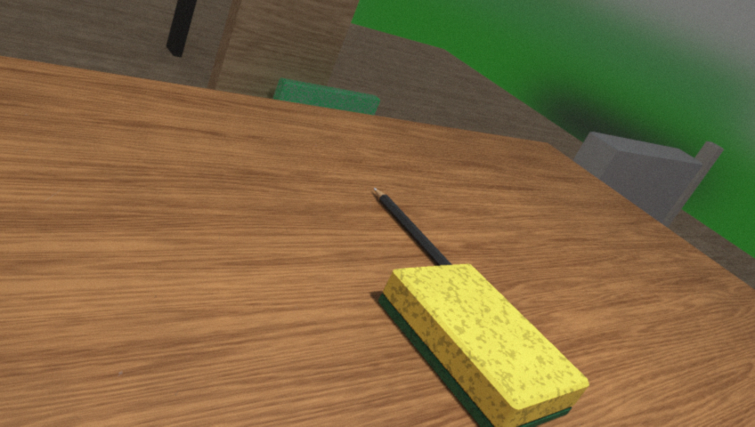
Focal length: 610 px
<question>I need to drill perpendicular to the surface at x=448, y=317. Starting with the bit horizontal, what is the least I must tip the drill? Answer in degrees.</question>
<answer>90</answer>
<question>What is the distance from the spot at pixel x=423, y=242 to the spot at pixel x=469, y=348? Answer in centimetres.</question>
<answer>13</answer>
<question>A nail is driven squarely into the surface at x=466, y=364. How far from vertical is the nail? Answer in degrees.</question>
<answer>89</answer>
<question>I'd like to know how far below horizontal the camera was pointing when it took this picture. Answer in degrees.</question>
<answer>25</answer>
